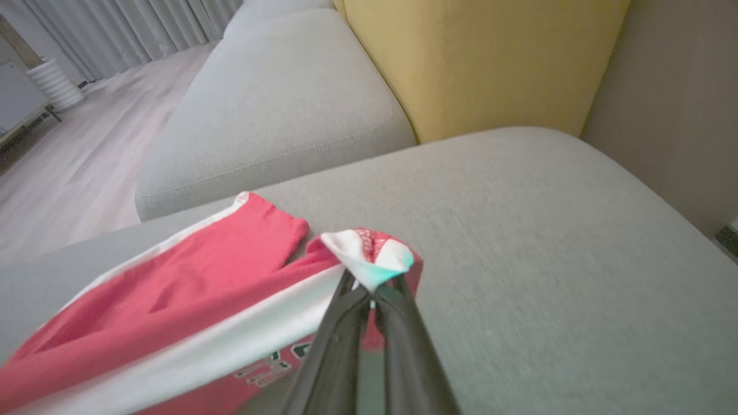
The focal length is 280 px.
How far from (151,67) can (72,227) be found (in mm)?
2344

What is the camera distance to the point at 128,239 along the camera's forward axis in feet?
1.198

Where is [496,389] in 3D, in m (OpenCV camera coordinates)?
(0.082, 0.102, 0.183)

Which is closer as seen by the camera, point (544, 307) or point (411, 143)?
point (544, 307)

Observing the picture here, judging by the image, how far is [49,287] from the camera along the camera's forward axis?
33.1 centimetres

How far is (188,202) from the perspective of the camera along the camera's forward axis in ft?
1.684

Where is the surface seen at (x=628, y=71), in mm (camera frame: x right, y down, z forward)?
(398, -246, 419)

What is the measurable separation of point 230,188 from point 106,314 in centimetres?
29.8

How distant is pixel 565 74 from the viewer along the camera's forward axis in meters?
0.428

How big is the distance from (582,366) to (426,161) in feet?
0.852

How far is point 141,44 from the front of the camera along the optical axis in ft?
9.067

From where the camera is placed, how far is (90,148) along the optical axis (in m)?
1.637

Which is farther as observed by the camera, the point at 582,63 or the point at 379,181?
the point at 582,63

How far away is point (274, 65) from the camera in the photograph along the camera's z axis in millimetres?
725

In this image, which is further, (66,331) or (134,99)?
(134,99)

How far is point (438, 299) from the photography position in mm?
226

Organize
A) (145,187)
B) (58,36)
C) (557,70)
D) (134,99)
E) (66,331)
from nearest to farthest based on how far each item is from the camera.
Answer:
(66,331), (557,70), (145,187), (134,99), (58,36)

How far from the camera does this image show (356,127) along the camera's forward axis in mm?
511

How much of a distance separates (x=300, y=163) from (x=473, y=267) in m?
0.374

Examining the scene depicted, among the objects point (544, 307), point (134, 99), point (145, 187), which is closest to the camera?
point (544, 307)

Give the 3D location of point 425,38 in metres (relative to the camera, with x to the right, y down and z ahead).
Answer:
(0.081, -0.281, 0.409)

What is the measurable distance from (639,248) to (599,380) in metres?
0.126

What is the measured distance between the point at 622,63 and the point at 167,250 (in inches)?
26.97
